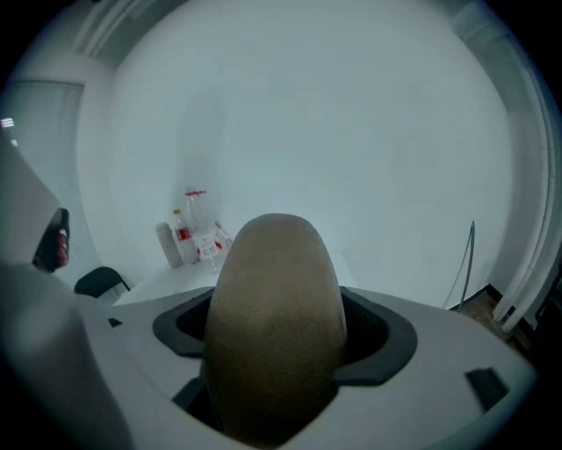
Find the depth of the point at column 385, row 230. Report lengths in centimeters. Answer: 43.6
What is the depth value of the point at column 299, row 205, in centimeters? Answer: 46.0
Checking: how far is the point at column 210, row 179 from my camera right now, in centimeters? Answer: 47.0
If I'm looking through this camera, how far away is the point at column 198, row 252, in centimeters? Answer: 42.0
